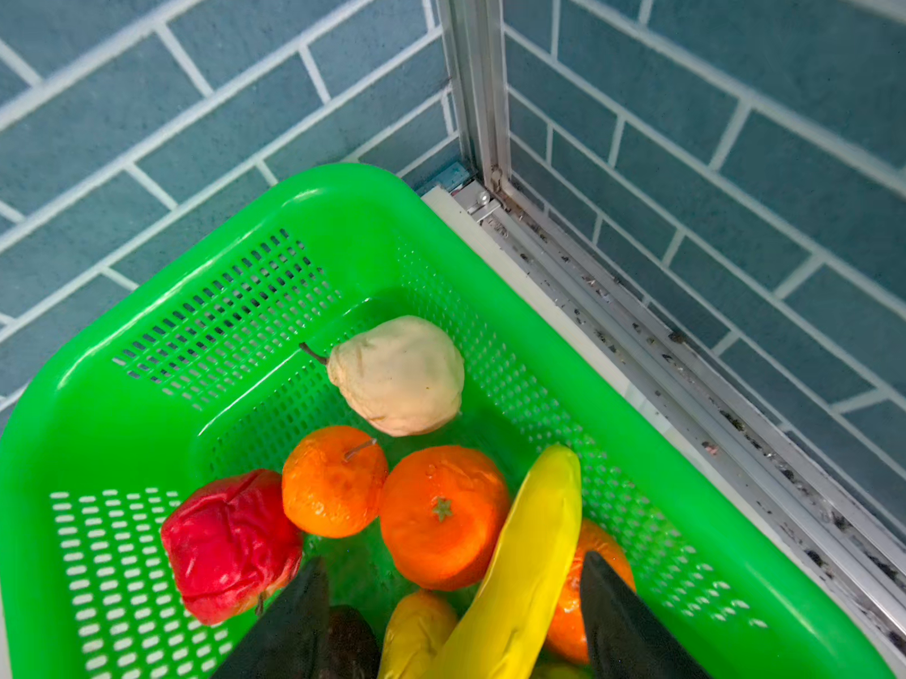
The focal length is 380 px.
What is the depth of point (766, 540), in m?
0.131
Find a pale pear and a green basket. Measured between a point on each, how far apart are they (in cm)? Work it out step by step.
Pale pear: pixel (400, 377), depth: about 21.0 cm
Green basket: pixel (59, 399), depth: about 21.7 cm
Difference in the image plane: about 19.6 cm
Depth difference = 21.7 - 21.0 = 0.7 cm
Distance = sqrt(difference in the image plane^2 + depth difference^2) = sqrt(19.6^2 + 0.7^2) = 19.6 cm
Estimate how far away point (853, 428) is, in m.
0.220
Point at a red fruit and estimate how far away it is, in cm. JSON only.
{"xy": [230, 546], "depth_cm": 19.6}
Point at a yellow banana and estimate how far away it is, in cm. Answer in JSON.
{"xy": [530, 559], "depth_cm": 14.4}
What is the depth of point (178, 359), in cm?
25.4
